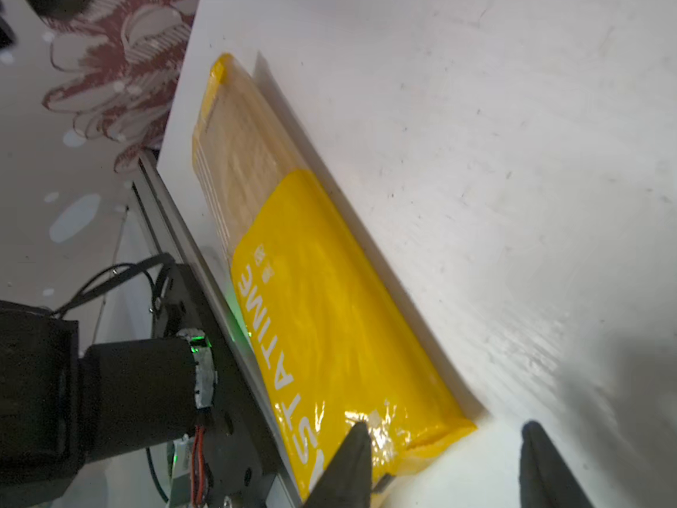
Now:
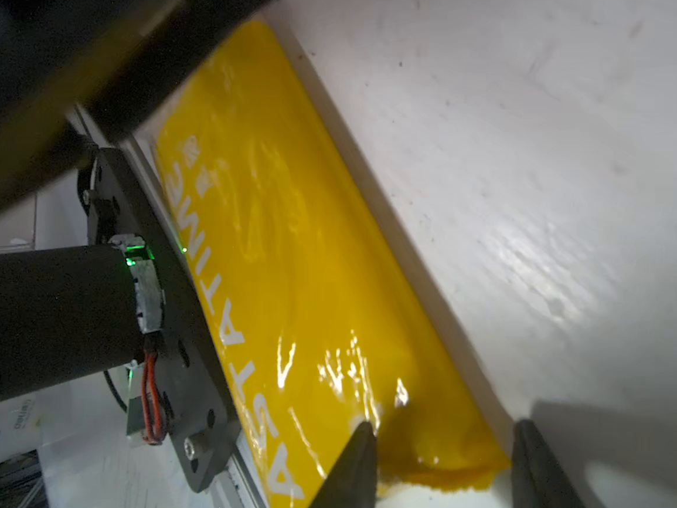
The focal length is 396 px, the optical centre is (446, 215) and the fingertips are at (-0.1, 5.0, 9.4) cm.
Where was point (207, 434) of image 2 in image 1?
[243, 493]
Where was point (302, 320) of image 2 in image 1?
[339, 363]
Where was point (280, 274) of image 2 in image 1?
[320, 329]
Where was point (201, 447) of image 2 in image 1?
[237, 505]
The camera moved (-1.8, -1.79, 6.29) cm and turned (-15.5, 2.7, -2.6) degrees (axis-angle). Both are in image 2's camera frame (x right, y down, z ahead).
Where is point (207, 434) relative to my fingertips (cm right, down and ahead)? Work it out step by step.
Same point in image 1: (243, 493)
Lens distortion: small
Corrected for the turn = (243, 493) rotated by (15.5, -2.7, 2.6) degrees = (239, 352)
Shift in y = 352 - 434 = -82 px
Pixels from centre = 352 - 215 = 137 px
Depth = (focal length × move down - pixels from centre × move ahead) / shift = (396 × (-1.79) - 137 × 6.29) / (-82) = (-708.84 - 861.73) / (-82) = -1570.57 / (-82) = 19.2 cm
Right of the camera ≈ -11.7 cm
Down from the camera ≈ 10.1 cm
From the fingertips = (right, down, depth) - fingertips = (-11.7, 10.1, 19.2) - (-0.1, 5.0, 9.4) = (-11.6, 5.1, 9.8) cm
Between the fingers? no
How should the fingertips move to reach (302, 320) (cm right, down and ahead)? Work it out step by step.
Same point in image 1: (339, 363)
Lens distortion: small, but non-square pixels can throw off triangulation
Depth ≈ 11.1 cm
Right of the camera ≈ -4.1 cm
Down from the camera ≈ 2.8 cm
From the fingertips = (right, down, depth) - fingertips = (-4.1, 2.8, 11.1) - (-0.1, 5.0, 9.4) = (-4.0, -2.2, 1.7) cm
Between the fingers? no
